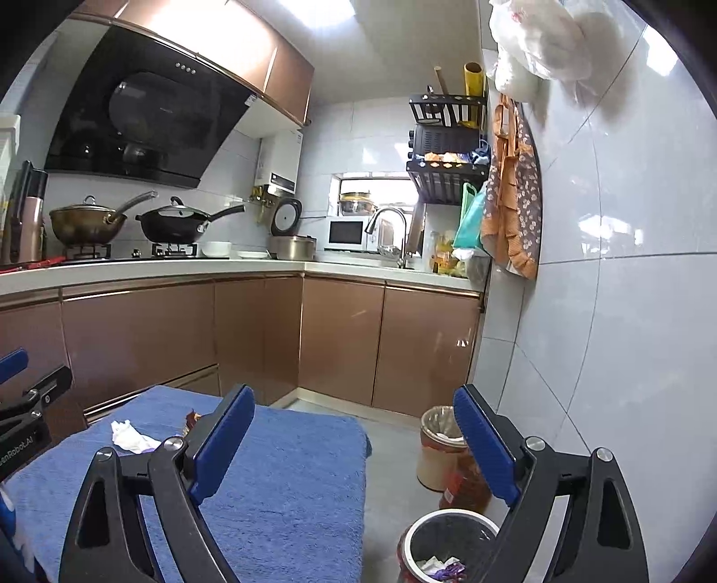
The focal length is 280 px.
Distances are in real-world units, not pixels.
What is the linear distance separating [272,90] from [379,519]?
1979 mm

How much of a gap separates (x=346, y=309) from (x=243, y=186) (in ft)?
3.605

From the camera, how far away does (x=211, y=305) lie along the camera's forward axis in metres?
0.894

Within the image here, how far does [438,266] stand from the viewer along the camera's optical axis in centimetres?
165.4

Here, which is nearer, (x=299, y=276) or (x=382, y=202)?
(x=299, y=276)

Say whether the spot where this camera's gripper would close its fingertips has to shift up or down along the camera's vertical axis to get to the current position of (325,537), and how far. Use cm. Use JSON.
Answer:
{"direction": "down", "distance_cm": 27.9}

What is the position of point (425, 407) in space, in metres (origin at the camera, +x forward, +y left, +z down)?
(1.304, -0.360, 0.479)

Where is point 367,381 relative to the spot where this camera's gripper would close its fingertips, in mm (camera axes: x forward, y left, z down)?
(1266, -67, 322)

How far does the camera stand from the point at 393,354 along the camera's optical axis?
1.325 metres

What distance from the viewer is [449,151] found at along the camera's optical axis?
114.8 centimetres

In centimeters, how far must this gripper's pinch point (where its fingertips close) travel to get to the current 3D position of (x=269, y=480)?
39.2

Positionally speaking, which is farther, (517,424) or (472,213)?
(472,213)

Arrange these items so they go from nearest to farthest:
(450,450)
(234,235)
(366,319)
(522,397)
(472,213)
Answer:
(522,397)
(450,450)
(472,213)
(366,319)
(234,235)

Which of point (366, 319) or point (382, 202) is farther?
point (382, 202)

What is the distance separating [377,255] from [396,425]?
1075 mm

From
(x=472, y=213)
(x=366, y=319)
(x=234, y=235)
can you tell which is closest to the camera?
(x=472, y=213)

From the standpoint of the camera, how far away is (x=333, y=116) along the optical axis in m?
1.830

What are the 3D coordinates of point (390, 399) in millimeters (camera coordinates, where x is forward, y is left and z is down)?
(1365, -186, 450)

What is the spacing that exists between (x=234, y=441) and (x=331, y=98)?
2452 millimetres

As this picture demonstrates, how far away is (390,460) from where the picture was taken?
109.4 centimetres

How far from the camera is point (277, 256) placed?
61.66 inches

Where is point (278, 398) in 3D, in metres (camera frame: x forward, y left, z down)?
(1.388, 0.400, 0.462)

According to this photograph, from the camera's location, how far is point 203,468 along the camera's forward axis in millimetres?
65

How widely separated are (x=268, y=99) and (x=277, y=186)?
688 millimetres

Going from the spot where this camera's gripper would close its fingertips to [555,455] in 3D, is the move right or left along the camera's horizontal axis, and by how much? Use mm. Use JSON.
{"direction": "right", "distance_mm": 63}

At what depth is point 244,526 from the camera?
0.284m

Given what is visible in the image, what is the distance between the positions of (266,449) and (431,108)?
1.571m
